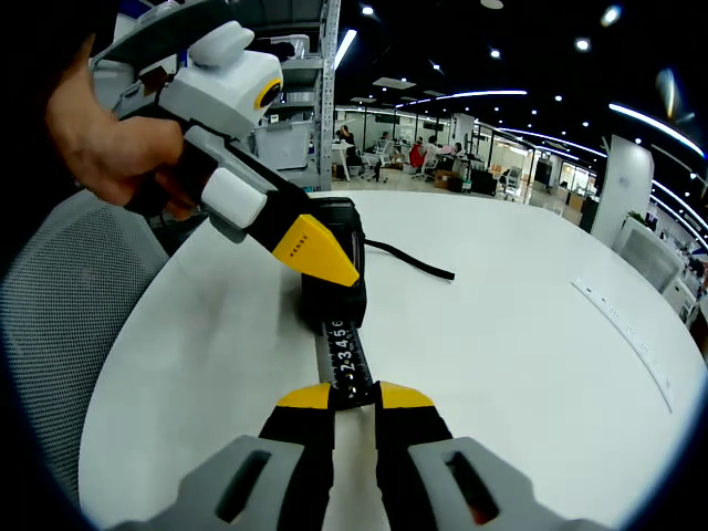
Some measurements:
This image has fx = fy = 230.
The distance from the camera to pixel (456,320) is 18.3 centimetres.
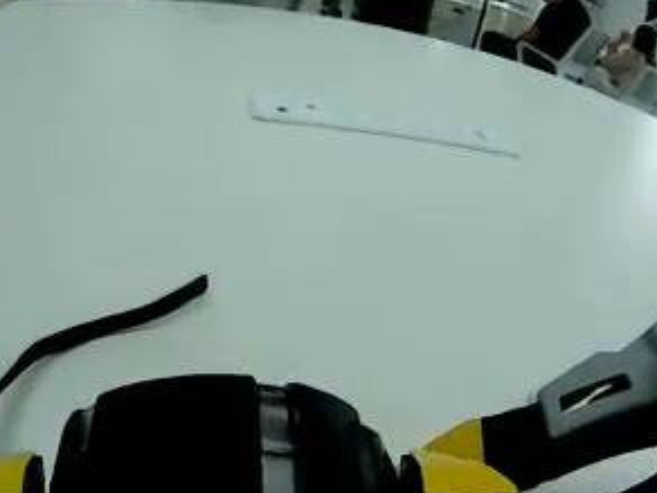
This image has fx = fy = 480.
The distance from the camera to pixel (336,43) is 70.7 centimetres.
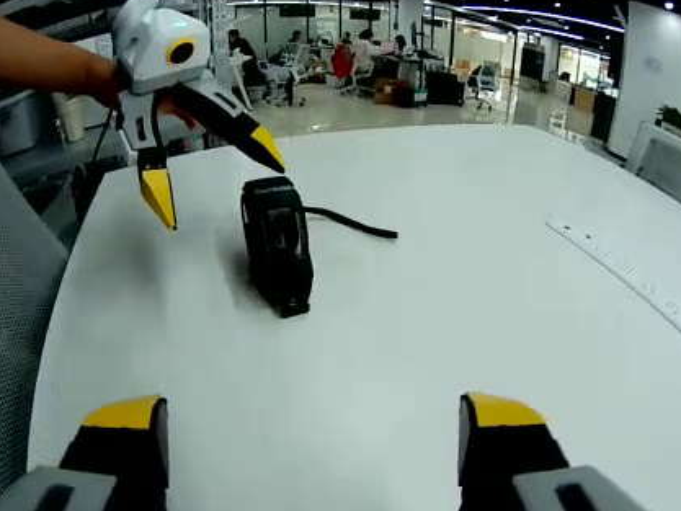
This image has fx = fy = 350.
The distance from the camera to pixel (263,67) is 414.6 centimetres.
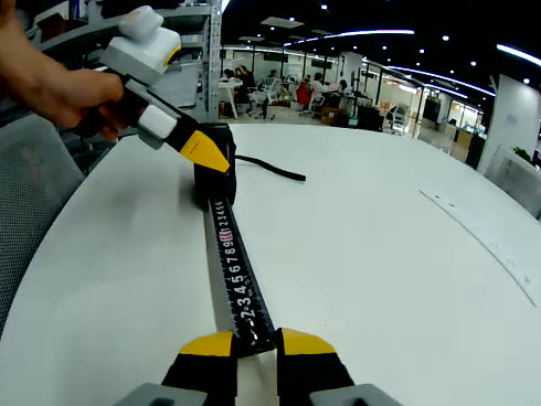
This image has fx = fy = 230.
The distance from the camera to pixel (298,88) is 508.4 centimetres.
